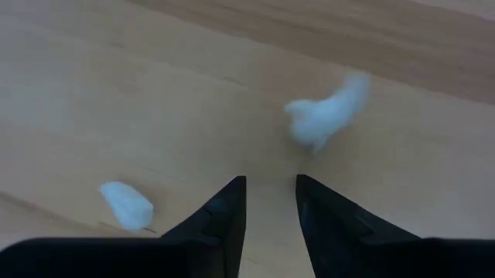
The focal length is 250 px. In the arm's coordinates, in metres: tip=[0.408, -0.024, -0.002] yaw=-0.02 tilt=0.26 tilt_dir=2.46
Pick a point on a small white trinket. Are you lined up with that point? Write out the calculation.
Small white trinket: at (325, 116)
Where the gripper would land: (273, 183)
Error right in the picture: about 0.020 m
Error up in the picture: about 0.030 m
Picture right, in the arm's axes = (cos(yaw), sin(yaw)) = (cos(-0.02), sin(-0.02)) = (1.000, -0.020)
Picture up, in the arm's axes = (-sin(yaw), cos(yaw)) = (0.020, 1.000)
Move = error right * picture right + error up * picture up = 0.020 * (1.000, -0.020) + 0.030 * (0.020, 1.000) = (0.021, 0.030) m
Goal = tip + move = (0.408, -0.024) + (0.021, 0.030) = (0.429, 0.006) m
Distance to move = sqrt(0.021^2 + 0.030^2) = 0.037 m
Lined up (within 0.02 m)? 0.037 >= 0.02, so no
